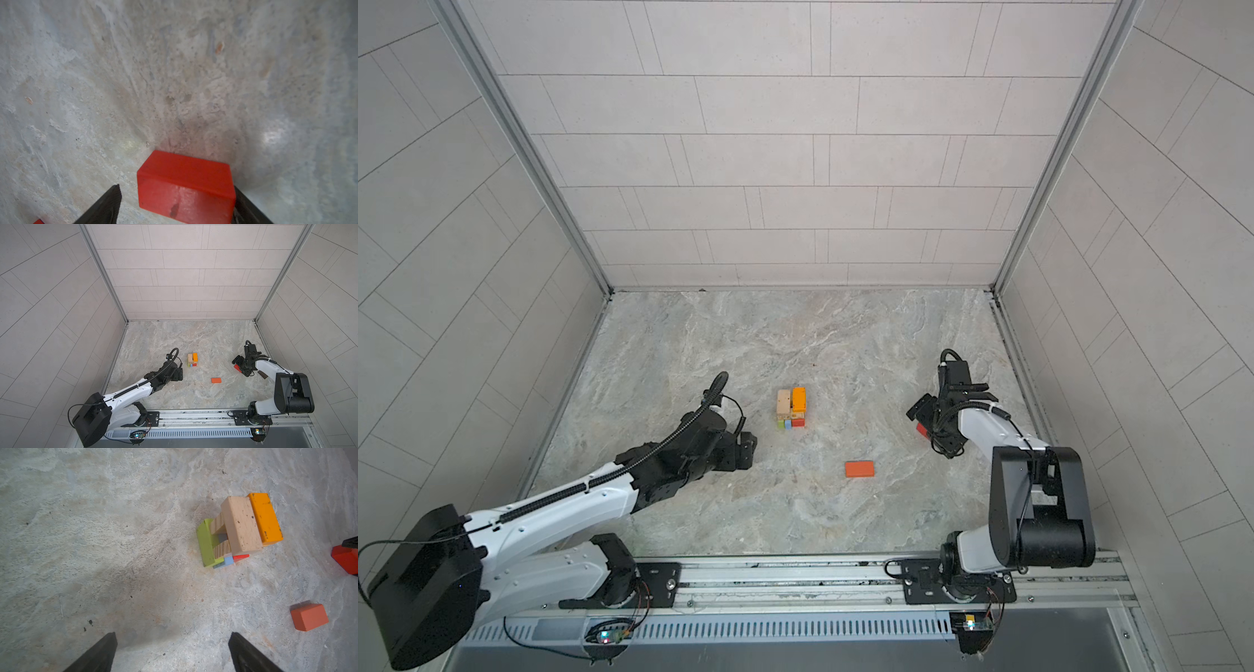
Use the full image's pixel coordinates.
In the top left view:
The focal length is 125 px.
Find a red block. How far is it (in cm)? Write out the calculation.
Position in the image: (186, 172)
Edge pixels: (137, 180), (235, 199)
Span in the image = √((235 - 137)² + (199 - 180)²) = 100 px
Actual span ≈ 6.2 cm
Depth = focal length × actual span / span in the image = 125 × 6.2 / 100 = 7.8 cm
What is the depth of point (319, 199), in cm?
8.1
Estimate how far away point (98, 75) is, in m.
0.10
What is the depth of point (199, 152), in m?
0.10
